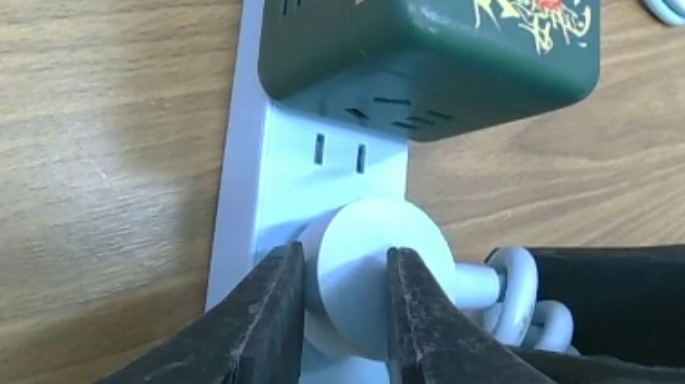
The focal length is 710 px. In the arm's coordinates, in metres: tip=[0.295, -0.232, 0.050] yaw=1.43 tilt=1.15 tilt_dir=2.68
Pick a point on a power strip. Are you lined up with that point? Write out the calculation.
Power strip: pixel (292, 165)
Where the gripper would land, going straight down: (344, 261)
Error right in the image ≈ 0.001 m
Error up in the image ≈ 0.024 m
Image right, in the arm's axes = (cos(yaw), sin(yaw)) = (cos(1.43), sin(1.43)) = (0.140, 0.990)
Image up, in the arm's axes = (-sin(yaw), cos(yaw)) = (-0.990, 0.140)
Move = error right × image right + error up × image up = 0.001 × (0.140, 0.990) + 0.024 × (-0.990, 0.140) = (-0.024, 0.004) m
Goal = tip + move = (0.295, -0.232) + (-0.024, 0.004) = (0.271, -0.228) m
Length of the move = √((-0.024)² + 0.004²) = 0.024 m
Lined up (within 0.02 m)? 0.024 ≥ 0.02, so no
